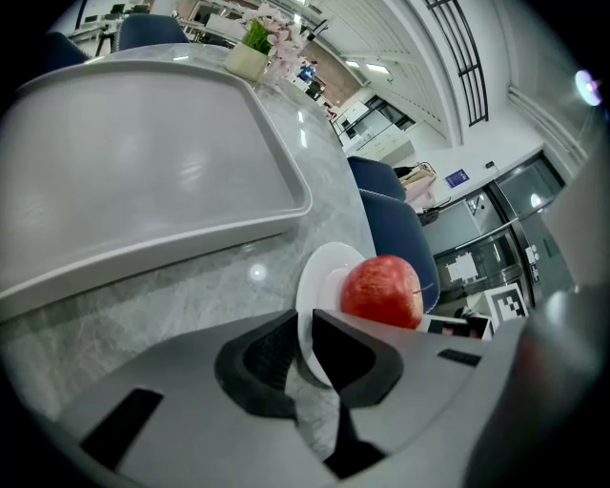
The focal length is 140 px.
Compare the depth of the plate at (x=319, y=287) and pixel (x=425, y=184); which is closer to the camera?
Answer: plate at (x=319, y=287)
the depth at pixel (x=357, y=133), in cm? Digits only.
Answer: 398.4
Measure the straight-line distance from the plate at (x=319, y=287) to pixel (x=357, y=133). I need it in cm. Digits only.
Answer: 557.8
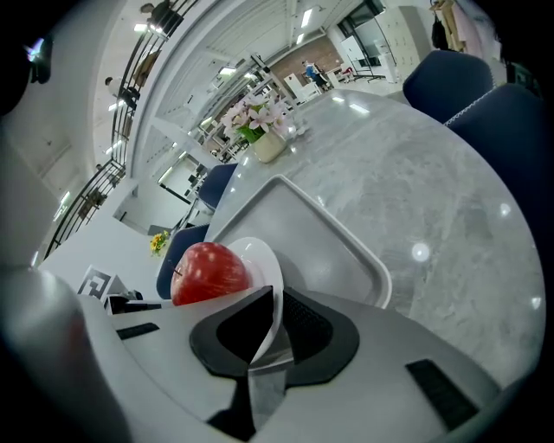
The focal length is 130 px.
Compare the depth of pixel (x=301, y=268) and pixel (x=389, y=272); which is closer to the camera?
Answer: pixel (x=389, y=272)
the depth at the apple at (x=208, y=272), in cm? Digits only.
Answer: 11.1
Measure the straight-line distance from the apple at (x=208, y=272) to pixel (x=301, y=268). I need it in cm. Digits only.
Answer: 9.8
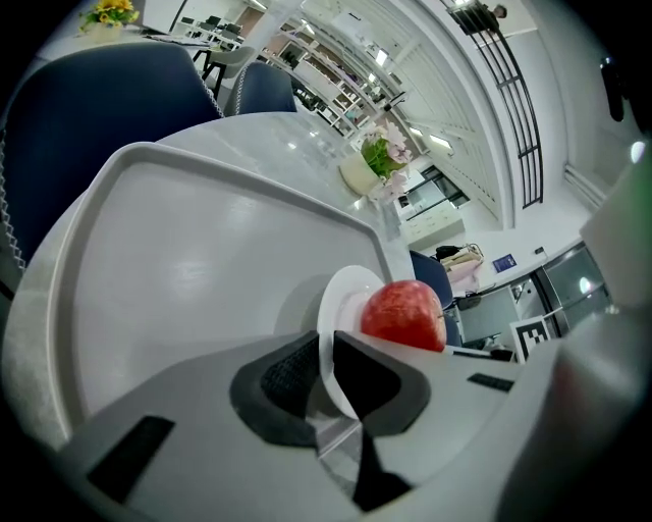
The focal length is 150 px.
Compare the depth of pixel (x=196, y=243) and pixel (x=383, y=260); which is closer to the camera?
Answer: pixel (x=196, y=243)
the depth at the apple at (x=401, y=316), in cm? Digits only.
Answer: 11.5
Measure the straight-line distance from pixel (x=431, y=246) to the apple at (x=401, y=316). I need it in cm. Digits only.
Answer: 432.1
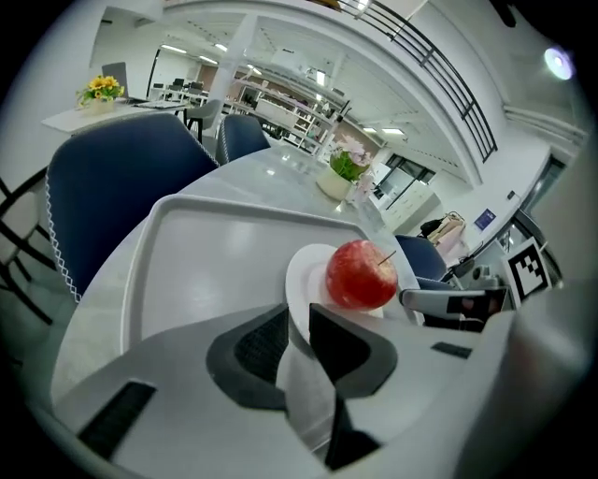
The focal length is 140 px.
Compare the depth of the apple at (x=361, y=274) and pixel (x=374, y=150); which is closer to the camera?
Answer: apple at (x=361, y=274)
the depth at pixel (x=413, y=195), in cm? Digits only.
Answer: 315.5
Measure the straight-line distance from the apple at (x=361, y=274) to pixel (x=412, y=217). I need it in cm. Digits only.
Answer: 415.0
